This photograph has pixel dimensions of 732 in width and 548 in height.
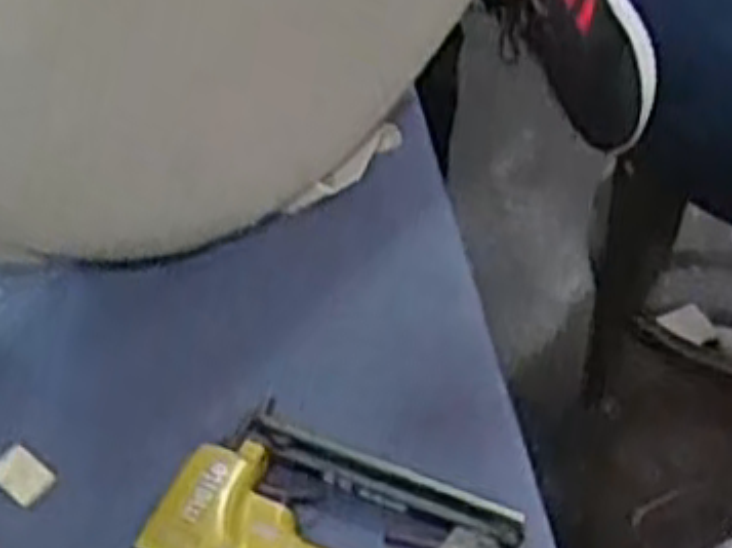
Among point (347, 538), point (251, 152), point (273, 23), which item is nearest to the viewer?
point (347, 538)

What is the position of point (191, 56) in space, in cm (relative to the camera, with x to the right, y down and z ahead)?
(-11.5, -14.4, 93.1)

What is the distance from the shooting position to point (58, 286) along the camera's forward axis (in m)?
0.902

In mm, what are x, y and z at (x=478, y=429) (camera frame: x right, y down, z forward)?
(66, 92, 794)

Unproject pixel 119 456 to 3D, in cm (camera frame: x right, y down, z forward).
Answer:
(-14.7, 10.9, 81.4)

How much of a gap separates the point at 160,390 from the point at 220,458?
77 millimetres

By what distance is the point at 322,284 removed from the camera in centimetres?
85.2

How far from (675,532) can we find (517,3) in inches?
33.16

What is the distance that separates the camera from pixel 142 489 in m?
0.797

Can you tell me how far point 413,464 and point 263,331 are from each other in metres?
0.130

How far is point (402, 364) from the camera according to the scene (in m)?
0.819

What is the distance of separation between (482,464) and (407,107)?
305mm

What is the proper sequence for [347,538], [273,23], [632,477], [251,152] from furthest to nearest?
[632,477] → [251,152] → [273,23] → [347,538]

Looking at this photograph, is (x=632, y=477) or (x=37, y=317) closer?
(x=37, y=317)

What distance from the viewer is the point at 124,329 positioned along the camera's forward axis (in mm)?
862

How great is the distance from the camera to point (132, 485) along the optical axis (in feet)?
2.630

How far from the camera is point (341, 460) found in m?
0.788

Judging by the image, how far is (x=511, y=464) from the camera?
786 mm

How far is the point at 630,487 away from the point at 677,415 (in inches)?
5.55

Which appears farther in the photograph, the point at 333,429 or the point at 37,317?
the point at 37,317

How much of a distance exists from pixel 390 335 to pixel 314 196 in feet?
0.505

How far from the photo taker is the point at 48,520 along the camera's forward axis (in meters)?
0.801

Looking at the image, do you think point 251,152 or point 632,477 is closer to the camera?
point 251,152
